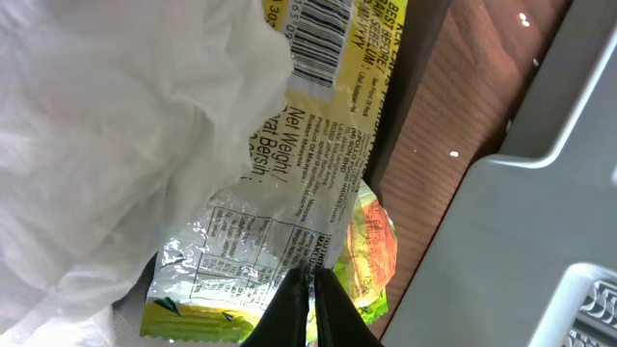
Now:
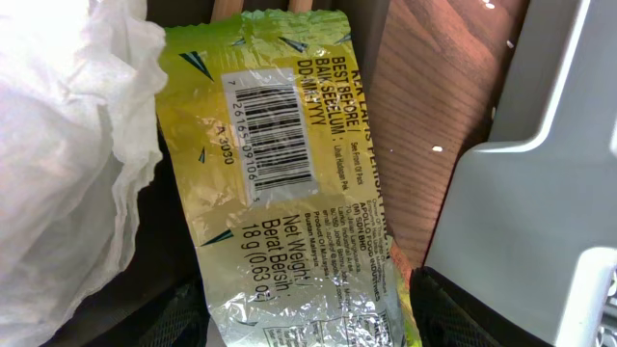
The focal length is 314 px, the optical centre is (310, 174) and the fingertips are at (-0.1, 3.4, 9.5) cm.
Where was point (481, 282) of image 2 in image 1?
[473, 279]
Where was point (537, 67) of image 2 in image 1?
[557, 90]
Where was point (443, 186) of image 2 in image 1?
[453, 188]
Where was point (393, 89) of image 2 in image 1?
[427, 94]
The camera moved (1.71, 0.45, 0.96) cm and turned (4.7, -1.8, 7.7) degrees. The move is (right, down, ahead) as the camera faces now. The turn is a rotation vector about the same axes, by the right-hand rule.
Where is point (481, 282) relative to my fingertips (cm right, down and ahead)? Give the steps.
Same point in image 1: (473, 279)
Lens distortion: small
Without the rotation = (473, 279) rotated by (-4.7, 1.8, -7.7) degrees = (506, 286)
Parallax in x = 506 − 481 = 25 px
Pixels from centre = 506 − 310 = 196 px
Depth = (focal length × move right − pixels from centre × move ahead) ÷ parallax = (314 × 1.71 − 196 × 0.96) ÷ 25 = (536.94 − 188.16) ÷ 25 = 348.78 ÷ 25 = 14.0 cm
Right of the camera = (x − centre x) × depth ÷ focal length = (481 − 310) × 14.0 ÷ 314 = 7.6 cm
Down from the camera = (y − centre y) × depth ÷ focal length = (282 − 174) × 14.0 ÷ 314 = 4.8 cm
Offset = (right, down, depth) − fingertips = (7.6, 4.8, 14.0) − (-0.1, 3.4, 9.5) = (7.7, 1.4, 4.5) cm
Between the fingers? no
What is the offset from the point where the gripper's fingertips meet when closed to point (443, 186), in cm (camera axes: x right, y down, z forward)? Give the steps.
Same point in image 1: (453, 188)
Lens distortion: small
Without the rotation = (453, 188) rotated by (-4.7, 1.8, -7.7) degrees = (468, 194)
Parallax in x = 468 − 443 = 25 px
Pixels from centre = 468 − 310 = 158 px
Depth = (focal length × move right − pixels from centre × move ahead) ÷ parallax = (314 × 1.71 − 158 × 0.96) ÷ 25 = (536.94 − 151.68) ÷ 25 = 385.26 ÷ 25 = 15.4 cm
Right of the camera = (x − centre x) × depth ÷ focal length = (443 − 310) × 15.4 ÷ 314 = 6.5 cm
Down from the camera = (y − centre y) × depth ÷ focal length = (186 − 174) × 15.4 ÷ 314 = 0.6 cm
Offset = (right, down, depth) − fingertips = (6.5, 0.6, 15.4) − (-0.1, 3.4, 9.5) = (6.6, -2.8, 5.9) cm
Between the fingers? no
